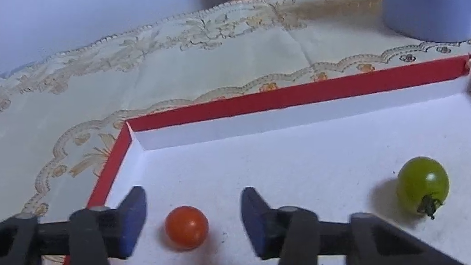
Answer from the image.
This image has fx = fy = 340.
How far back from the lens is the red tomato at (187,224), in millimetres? Looks like 194 mm.
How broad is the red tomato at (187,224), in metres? Maybe 0.027 m.
